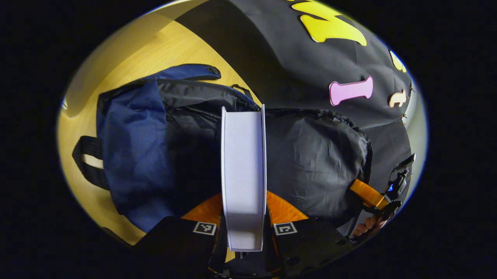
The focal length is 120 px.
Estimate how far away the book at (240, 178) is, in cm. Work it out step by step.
True span ≈ 3.9 cm
Opposite edges: (221, 179), (266, 178)
Span in the image = √((266 - 221)² + (179 - 178)²) = 45 px
Distance = focal length × true span / span in the image = 120 × 3.9 / 45 = 10.4 cm
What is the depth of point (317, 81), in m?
0.387
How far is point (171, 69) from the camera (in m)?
0.166
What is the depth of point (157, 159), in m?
0.132
